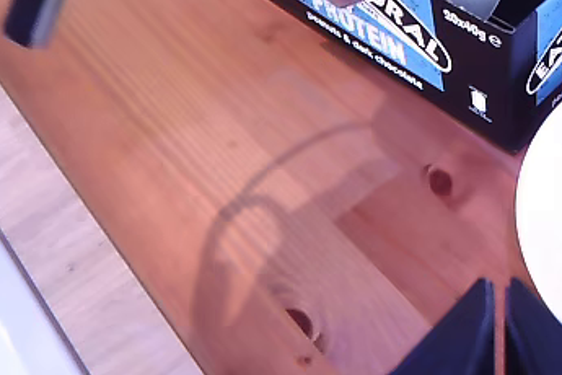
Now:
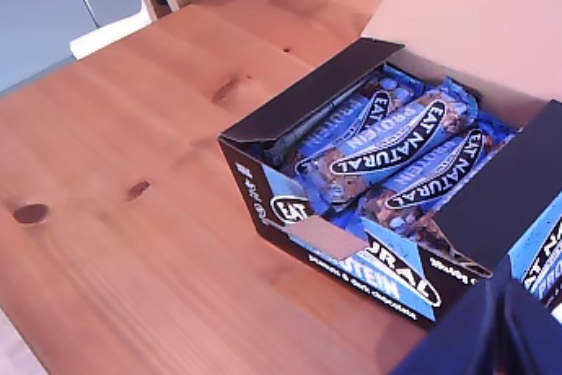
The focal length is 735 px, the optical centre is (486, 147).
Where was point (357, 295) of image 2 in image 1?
[359, 59]
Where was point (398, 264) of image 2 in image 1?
[406, 20]
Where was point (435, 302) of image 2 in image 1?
[445, 67]
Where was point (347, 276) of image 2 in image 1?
[349, 37]
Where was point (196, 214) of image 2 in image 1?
out of view
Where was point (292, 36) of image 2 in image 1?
out of view
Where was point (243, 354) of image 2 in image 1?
[230, 108]
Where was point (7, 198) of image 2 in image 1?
out of view
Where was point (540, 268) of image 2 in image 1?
out of view
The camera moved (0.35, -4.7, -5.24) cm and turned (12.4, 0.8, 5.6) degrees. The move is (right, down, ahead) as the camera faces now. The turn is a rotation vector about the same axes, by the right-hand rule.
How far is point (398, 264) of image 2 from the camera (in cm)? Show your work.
In image 1: (406, 20)
Lens distortion: small
Without the rotation = (406, 20) rotated by (-12.4, -0.8, -5.6) degrees = (392, 189)
Disparity in y = 189 − 264 = -75 px
Pixels from centre = 189 − 147 = 42 px
Depth = (focal length × move down − pixels from centre × move ahead) / disparity = (735 × (-4.7) − 42 × (-5.24)) / (-75) = (-3454.5 − (-220.08)) / (-75) = -3234.42 / (-75) = 43.1 cm
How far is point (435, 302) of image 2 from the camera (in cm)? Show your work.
In image 1: (445, 67)
Lens distortion: small
Without the rotation = (445, 67) rotated by (-12.4, -0.8, -5.6) degrees = (435, 231)
Disparity in y = 231 − 302 = -71 px
Pixels from centre = 231 − 147 = 84 px
Depth = (focal length × move down − pixels from centre × move ahead) / disparity = (735 × (-4.7) − 84 × (-5.24)) / (-71) = (-3454.5 − (-440.16)) / (-71) = -3014.34 / (-71) = 42.5 cm
